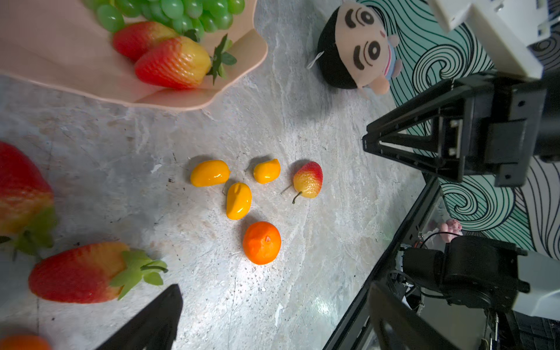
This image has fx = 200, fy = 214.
Q: One person says the red strawberry seen at (x=141, y=37) is left of the black-haired plush doll in the camera view; another says right. Which word did the mistaken person use: right or left?
A: right
Q: Judging sizes from this photo as if everything were the same distance away, would you overestimate or underestimate the size of the red strawberry seen at (x=141, y=37) relative to the black-haired plush doll?
A: overestimate
Q: To make the tangerine seen at (x=261, y=239)'s bounding box enclose the black-haired plush doll as well, do you extend it on the left or right side?
A: right
Q: If a level laser beam moves downward across the image from its top, which of the tangerine seen at (x=261, y=239) or the black-haired plush doll does it cross first?
A: the black-haired plush doll
Q: If a cover slid in from the right edge of the image, would the tangerine seen at (x=261, y=239) be hidden before or after the red strawberry seen at (x=141, y=37)?
A: before
